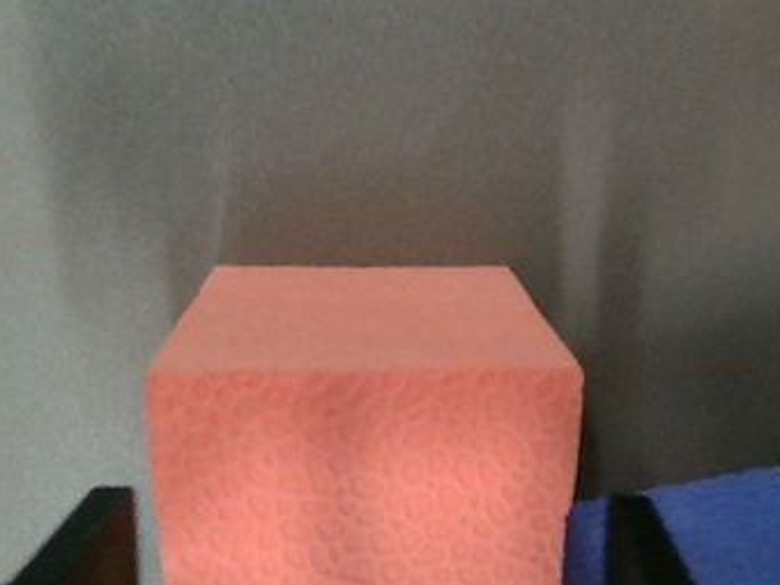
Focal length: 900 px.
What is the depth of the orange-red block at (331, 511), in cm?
12.6
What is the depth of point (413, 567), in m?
0.126
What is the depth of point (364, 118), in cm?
17.2
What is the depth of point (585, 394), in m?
0.187
